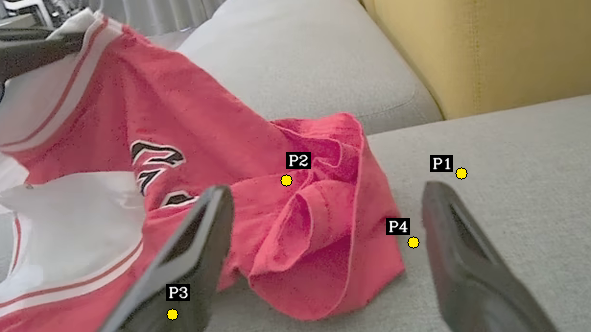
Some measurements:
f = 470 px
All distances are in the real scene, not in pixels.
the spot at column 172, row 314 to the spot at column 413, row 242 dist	24.8 cm
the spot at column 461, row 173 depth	36.8 cm
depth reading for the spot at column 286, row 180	33.0 cm
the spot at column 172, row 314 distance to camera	8.0 cm
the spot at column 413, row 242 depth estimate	30.7 cm
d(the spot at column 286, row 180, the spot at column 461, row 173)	14.3 cm
